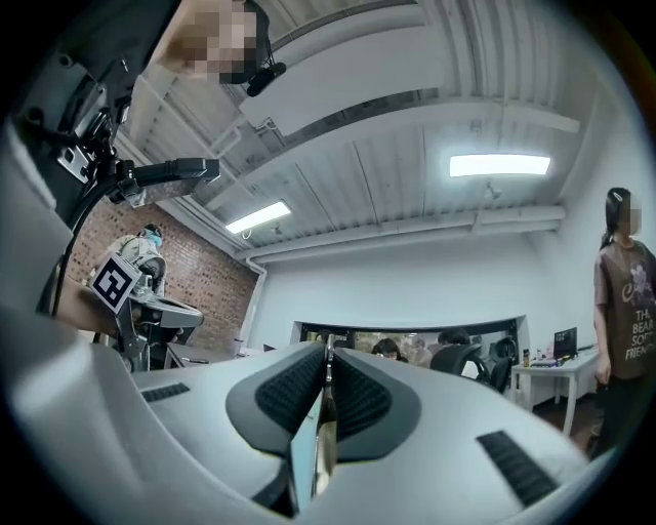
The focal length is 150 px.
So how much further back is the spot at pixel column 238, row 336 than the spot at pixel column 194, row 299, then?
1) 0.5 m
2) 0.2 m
1
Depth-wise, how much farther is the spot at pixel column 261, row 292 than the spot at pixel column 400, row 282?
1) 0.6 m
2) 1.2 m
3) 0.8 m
3
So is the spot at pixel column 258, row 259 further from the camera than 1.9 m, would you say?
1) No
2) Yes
2
